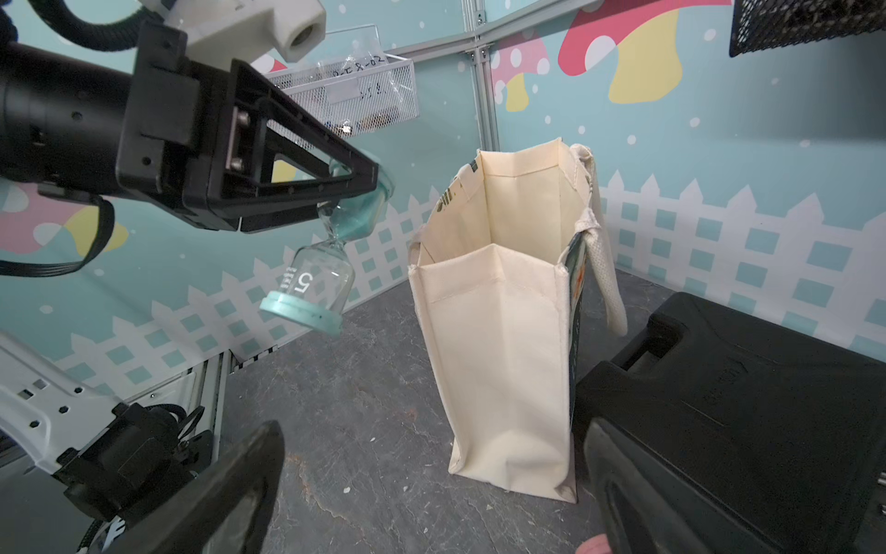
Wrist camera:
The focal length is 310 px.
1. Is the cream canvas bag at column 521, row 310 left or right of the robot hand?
right
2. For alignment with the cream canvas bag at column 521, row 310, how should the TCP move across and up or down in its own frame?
6.1 centimetres to the right, 3.8 centimetres down.
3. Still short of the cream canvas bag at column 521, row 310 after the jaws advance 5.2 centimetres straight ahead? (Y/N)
Y.
